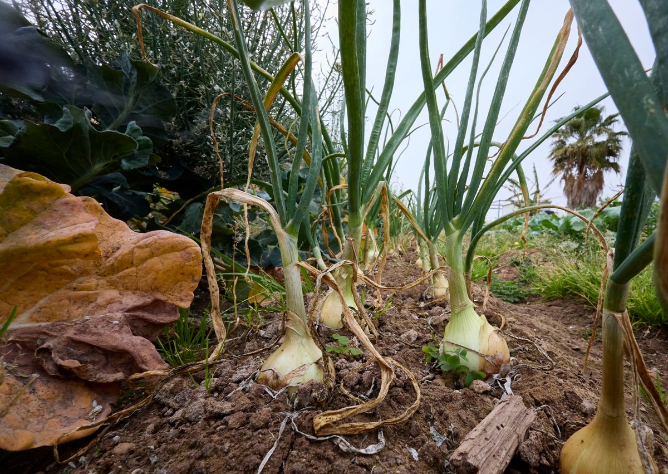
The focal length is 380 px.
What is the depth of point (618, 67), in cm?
20.5
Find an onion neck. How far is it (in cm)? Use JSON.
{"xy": [613, 351], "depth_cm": 27.9}
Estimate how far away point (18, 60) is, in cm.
53.2
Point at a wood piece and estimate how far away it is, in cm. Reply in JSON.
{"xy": [494, 438], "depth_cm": 32.1}
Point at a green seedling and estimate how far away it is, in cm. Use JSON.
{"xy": [453, 363], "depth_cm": 42.6}
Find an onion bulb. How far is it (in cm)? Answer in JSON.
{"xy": [602, 448], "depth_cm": 28.0}
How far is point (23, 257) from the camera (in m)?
0.338
